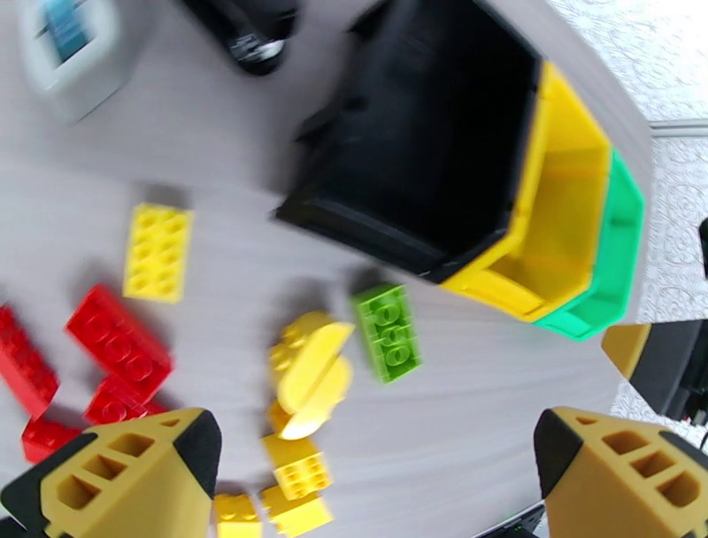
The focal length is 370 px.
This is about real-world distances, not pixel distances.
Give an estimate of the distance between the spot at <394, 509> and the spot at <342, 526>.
0.056 m
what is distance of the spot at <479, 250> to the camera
0.219 m
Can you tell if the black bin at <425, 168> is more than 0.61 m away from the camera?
Nope
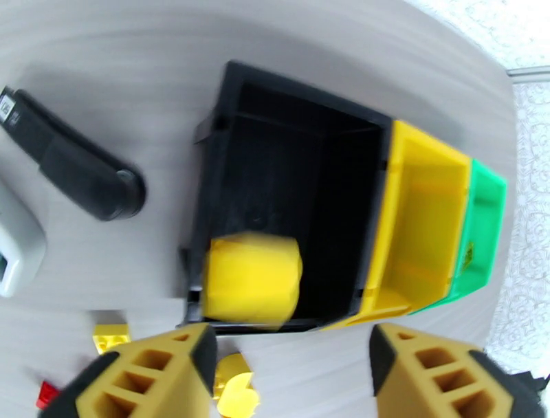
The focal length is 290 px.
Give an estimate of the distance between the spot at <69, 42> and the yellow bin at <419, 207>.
0.368 m
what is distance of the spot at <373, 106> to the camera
0.275 m
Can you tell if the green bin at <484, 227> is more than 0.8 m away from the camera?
Nope
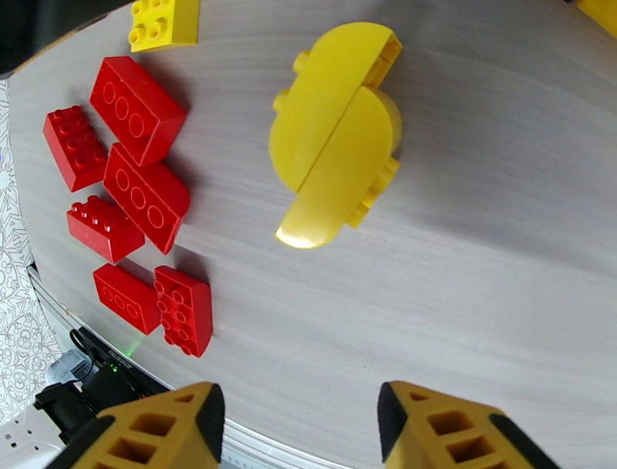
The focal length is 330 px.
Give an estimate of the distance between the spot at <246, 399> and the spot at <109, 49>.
0.279 m
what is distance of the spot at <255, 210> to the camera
0.159 m
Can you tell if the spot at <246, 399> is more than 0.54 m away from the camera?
Nope
